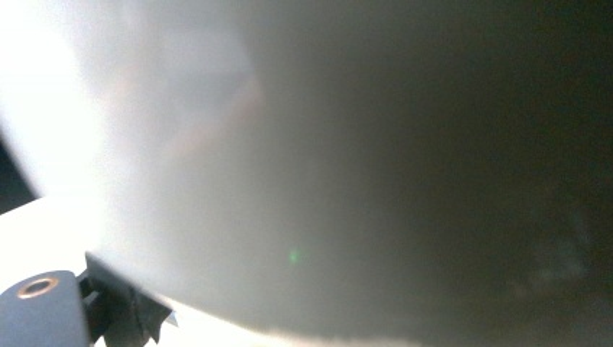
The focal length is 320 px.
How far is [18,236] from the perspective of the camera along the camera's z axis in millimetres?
463

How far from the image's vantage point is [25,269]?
0.397 m
